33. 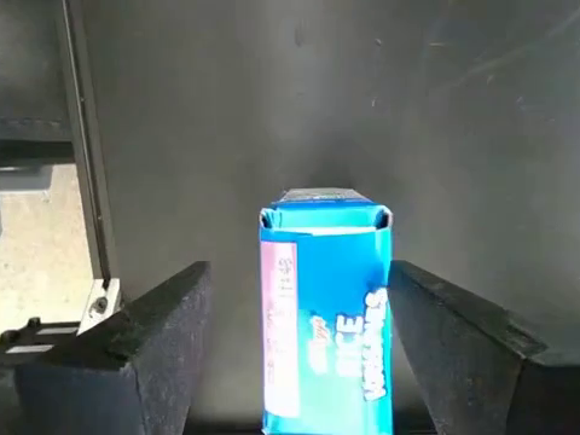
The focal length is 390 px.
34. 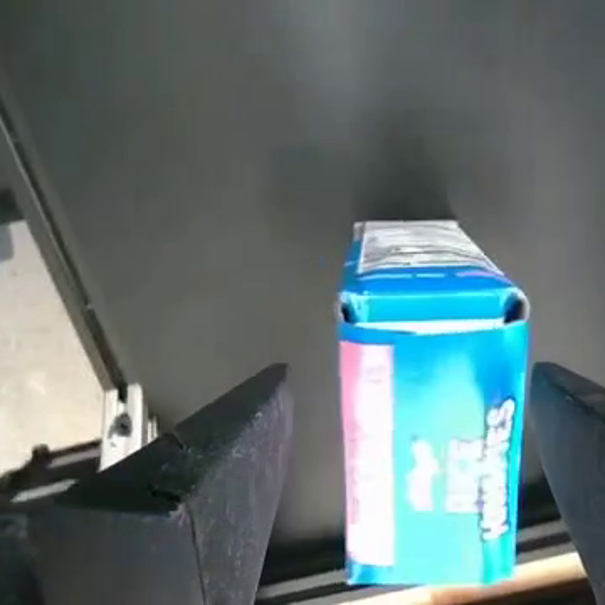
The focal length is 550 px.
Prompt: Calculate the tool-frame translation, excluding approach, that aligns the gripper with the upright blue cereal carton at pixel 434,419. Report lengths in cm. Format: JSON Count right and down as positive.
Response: {"right_cm": 0.2, "down_cm": 0.8}

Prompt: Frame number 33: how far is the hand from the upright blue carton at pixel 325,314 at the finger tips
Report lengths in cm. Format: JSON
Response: {"estimate_cm": 1.2}

